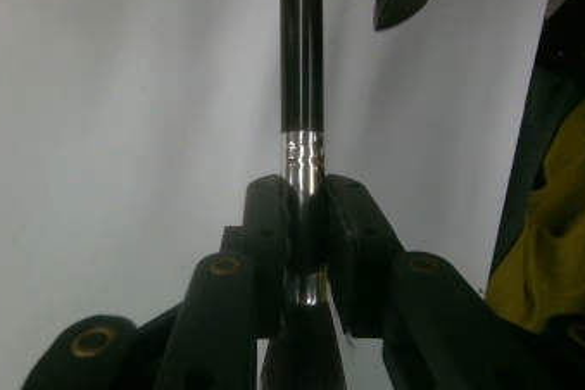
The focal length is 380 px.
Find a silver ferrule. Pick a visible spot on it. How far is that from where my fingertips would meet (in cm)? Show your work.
Where the fingertips would meet: at (299, 207), depth ≈ 11.4 cm
Silver ferrule: at (304, 175), depth ≈ 8.6 cm
Forward = object depth - fingertip depth = 8.6 - 11.4 = -2.8 cm
Right of the fingertips ≈ -0.1 cm
Down from the fingertips ≈ -0.9 cm
Straight-line distance = √(forward² + right² + down²) = √((-2.8)² + (-0.1)² + (-0.9)²) = 2.9 cm
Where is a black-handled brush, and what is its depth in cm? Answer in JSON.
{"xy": [301, 366], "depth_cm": 8.0}
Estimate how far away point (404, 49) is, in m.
0.19
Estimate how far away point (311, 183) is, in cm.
8.7
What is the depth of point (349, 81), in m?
0.19
